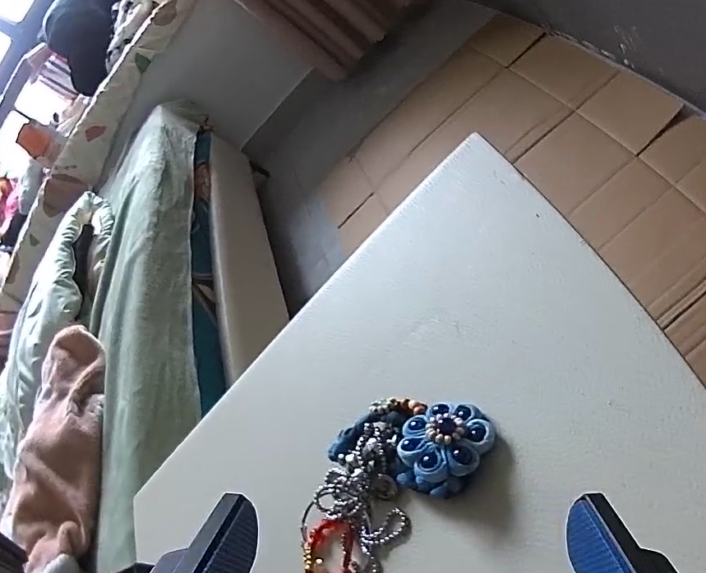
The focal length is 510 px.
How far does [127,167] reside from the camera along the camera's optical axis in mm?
1304

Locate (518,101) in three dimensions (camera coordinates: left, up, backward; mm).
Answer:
(-324, 391, -955)

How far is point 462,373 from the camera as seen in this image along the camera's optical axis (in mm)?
221

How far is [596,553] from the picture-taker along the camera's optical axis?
3.44 inches

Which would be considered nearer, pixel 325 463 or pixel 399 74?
pixel 325 463

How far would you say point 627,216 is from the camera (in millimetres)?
668

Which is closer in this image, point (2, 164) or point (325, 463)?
point (325, 463)

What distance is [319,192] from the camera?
4.499ft

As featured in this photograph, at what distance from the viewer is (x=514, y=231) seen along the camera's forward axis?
23.1 centimetres

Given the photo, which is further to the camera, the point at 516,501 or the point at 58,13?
the point at 58,13

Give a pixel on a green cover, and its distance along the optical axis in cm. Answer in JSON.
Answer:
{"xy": [137, 266], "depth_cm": 79.0}

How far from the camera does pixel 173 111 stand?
1.429 meters

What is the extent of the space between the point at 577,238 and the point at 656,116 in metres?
0.688

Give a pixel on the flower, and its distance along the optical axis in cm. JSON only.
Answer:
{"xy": [445, 446], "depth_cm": 19.2}

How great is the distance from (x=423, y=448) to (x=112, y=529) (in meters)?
0.433

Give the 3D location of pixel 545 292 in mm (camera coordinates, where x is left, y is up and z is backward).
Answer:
(-81, -1, -205)

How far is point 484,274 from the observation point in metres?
0.235

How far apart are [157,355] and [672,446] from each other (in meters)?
0.634

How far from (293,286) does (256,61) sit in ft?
2.724
